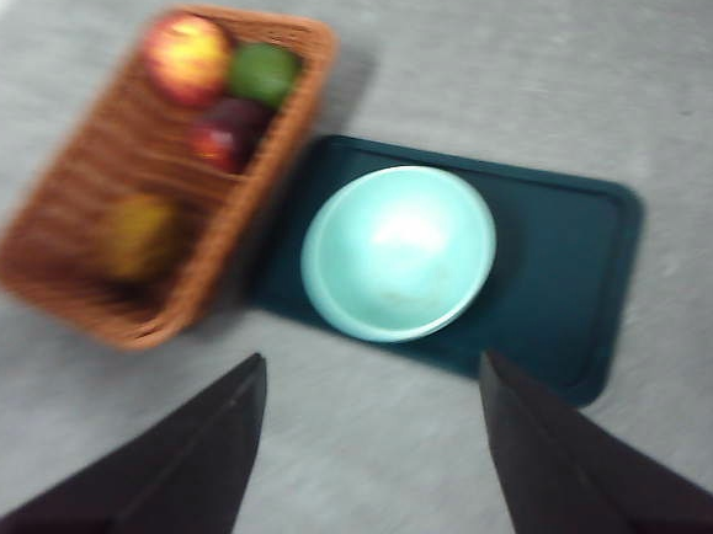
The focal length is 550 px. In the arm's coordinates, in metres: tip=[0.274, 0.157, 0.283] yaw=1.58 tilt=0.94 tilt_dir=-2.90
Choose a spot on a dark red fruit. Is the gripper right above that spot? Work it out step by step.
Dark red fruit: pixel (223, 135)
Spot straight below the gripper: (496, 496)
Error right in the picture ≈ -0.173 m
Error up in the picture ≈ 0.251 m
Picture right, in the arm's axes = (cos(yaw), sin(yaw)) = (cos(1.58), sin(1.58)) = (-0.009, 1.000)
Picture up, in the arm's axes = (-sin(yaw), cos(yaw)) = (-1.000, -0.009)
Move = error right · picture right + error up · picture up = -0.173 · (-0.009, 1.000) + 0.251 · (-1.000, -0.009) = (-0.249, -0.175) m
Goal = tip + move = (0.274, 0.157) + (-0.249, -0.175) = (0.025, -0.018) m
Length of the move = √((-0.249)² + (-0.175)²) = 0.304 m
Lined up (within 0.02 m)? 0.304 ≥ 0.02, so no
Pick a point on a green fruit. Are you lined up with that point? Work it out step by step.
Green fruit: pixel (262, 73)
Spot straight below the gripper: (496, 496)
Error right in the picture ≈ -0.144 m
Error up in the picture ≈ 0.309 m
Picture right, in the arm's axes = (cos(yaw), sin(yaw)) = (cos(1.58), sin(1.58)) = (-0.009, 1.000)
Picture up, in the arm's axes = (-sin(yaw), cos(yaw)) = (-1.000, -0.009)
Move = error right · picture right + error up · picture up = -0.144 · (-0.009, 1.000) + 0.309 · (-1.000, -0.009) = (-0.308, -0.147) m
Goal = tip + move = (0.274, 0.157) + (-0.308, -0.147) = (-0.034, 0.010) m
Length of the move = √((-0.308)² + (-0.147)²) = 0.341 m
Lined up (within 0.02 m)? 0.341 ≥ 0.02, so no
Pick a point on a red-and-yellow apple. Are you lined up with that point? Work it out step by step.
Red-and-yellow apple: pixel (187, 58)
Spot straight below the gripper: (496, 496)
Error right in the picture ≈ -0.213 m
Error up in the picture ≈ 0.338 m
Picture right, in the arm's axes = (cos(yaw), sin(yaw)) = (cos(1.58), sin(1.58)) = (-0.009, 1.000)
Picture up, in the arm's axes = (-sin(yaw), cos(yaw)) = (-1.000, -0.009)
Move = error right · picture right + error up · picture up = -0.213 · (-0.009, 1.000) + 0.338 · (-1.000, -0.009) = (-0.336, -0.216) m
Goal = tip + move = (0.274, 0.157) + (-0.336, -0.216) = (-0.062, -0.059) m
Length of the move = √((-0.336)² + (-0.216)²) = 0.399 m
Lined up (within 0.02 m)? 0.399 ≥ 0.02, so no
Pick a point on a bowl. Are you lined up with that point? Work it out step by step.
Bowl: pixel (399, 251)
Spot straight below the gripper: (496, 496)
Error right in the picture ≈ -0.051 m
Error up in the picture ≈ 0.166 m
Picture right, in the arm's axes = (cos(yaw), sin(yaw)) = (cos(1.58), sin(1.58)) = (-0.009, 1.000)
Picture up, in the arm's axes = (-sin(yaw), cos(yaw)) = (-1.000, -0.009)
Move = error right · picture right + error up · picture up = -0.051 · (-0.009, 1.000) + 0.166 · (-1.000, -0.009) = (-0.166, -0.052) m
Goal = tip + move = (0.274, 0.157) + (-0.166, -0.052) = (0.108, 0.105) m
Length of the move = √((-0.166)² + (-0.052)²) = 0.174 m
Lined up (within 0.02 m)? 0.174 ≥ 0.02, so no
